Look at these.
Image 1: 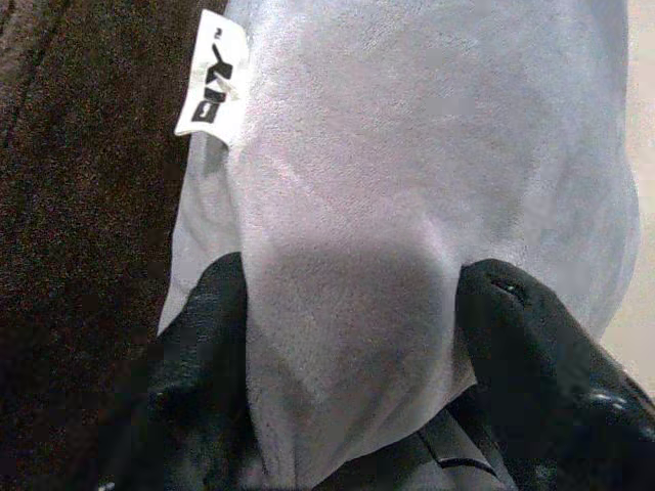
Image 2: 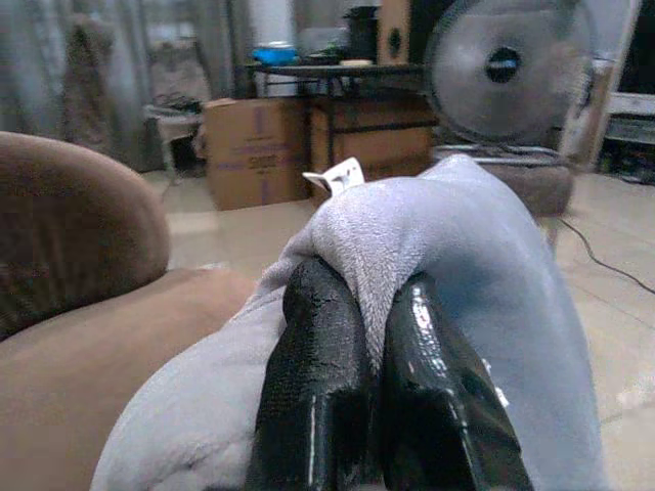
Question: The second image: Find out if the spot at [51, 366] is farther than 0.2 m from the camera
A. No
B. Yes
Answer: B

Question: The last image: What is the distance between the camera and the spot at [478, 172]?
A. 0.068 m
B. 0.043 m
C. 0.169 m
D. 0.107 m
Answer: C

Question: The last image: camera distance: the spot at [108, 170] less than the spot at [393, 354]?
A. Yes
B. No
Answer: B

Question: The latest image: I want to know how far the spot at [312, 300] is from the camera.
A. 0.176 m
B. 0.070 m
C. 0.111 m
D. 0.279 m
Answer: B

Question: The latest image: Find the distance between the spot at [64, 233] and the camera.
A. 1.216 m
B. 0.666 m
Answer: B

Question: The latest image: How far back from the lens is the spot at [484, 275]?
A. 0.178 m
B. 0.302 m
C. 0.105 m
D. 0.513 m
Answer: C

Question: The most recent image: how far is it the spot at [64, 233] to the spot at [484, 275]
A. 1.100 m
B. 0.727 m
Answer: B

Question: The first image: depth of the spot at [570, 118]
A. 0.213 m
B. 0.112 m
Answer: B

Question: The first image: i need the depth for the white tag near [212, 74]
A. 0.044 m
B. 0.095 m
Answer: B

